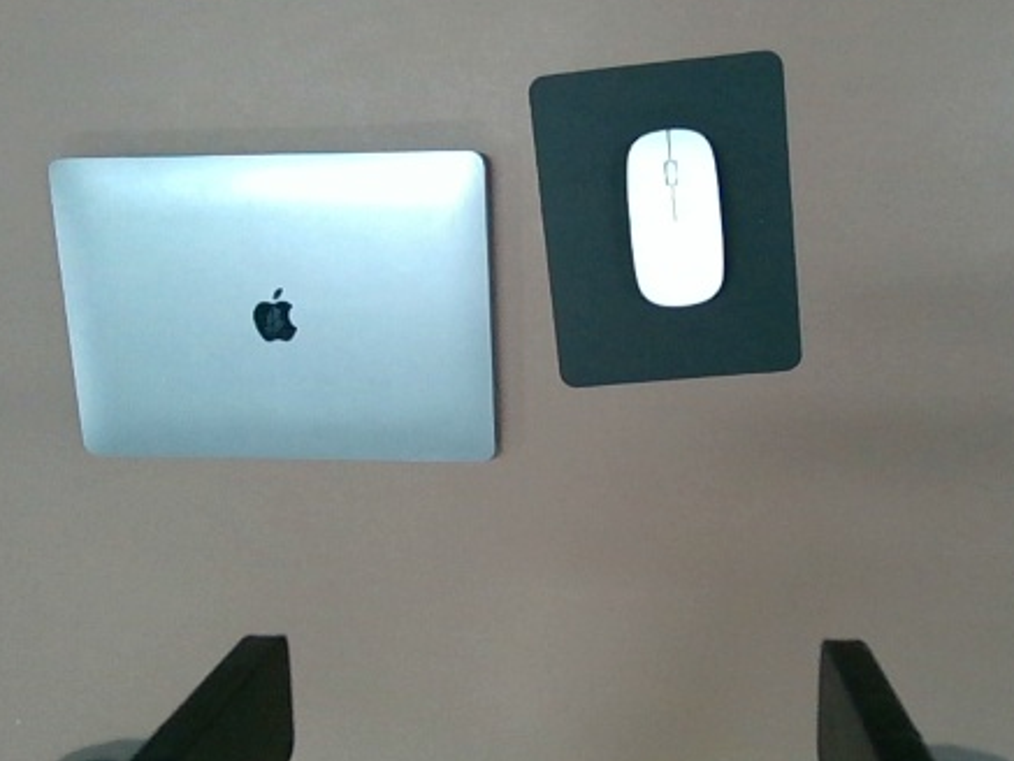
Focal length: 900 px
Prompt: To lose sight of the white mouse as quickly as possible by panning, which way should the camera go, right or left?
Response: left

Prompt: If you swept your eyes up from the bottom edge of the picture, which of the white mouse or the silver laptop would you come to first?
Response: the silver laptop

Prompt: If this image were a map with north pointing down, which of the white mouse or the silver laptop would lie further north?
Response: the silver laptop

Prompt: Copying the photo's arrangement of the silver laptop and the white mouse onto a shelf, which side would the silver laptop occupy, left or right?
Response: left

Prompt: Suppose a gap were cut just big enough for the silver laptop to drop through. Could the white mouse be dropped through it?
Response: yes

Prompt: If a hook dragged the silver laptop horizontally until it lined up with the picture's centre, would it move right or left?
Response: right

